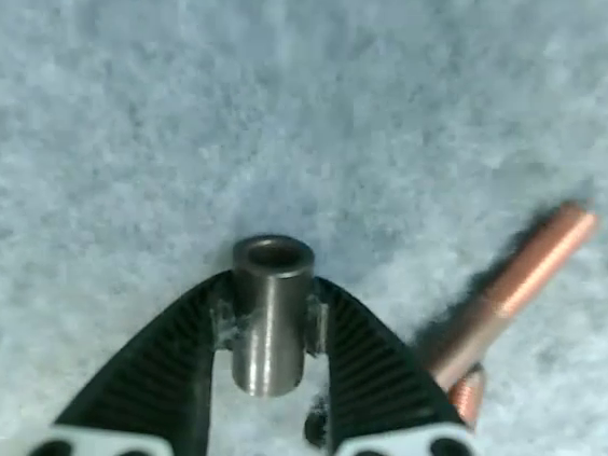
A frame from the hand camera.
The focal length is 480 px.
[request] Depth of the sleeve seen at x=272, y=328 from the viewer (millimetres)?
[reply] Approx. 106 millimetres
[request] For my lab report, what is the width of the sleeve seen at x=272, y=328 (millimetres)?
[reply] Approx. 17 millimetres
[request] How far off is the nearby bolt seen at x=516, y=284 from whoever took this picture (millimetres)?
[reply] Approx. 111 millimetres
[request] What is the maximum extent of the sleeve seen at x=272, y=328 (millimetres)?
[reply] Approx. 38 millimetres
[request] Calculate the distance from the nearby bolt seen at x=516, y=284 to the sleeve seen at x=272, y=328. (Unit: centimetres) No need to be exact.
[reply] Approx. 6 centimetres
